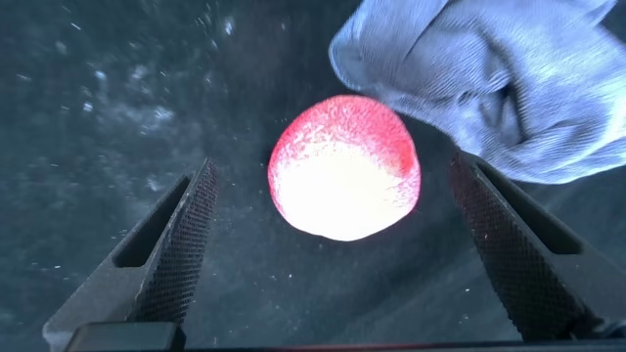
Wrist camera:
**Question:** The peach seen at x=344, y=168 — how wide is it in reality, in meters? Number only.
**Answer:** 0.062

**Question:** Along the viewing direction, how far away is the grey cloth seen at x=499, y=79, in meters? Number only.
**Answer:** 0.130

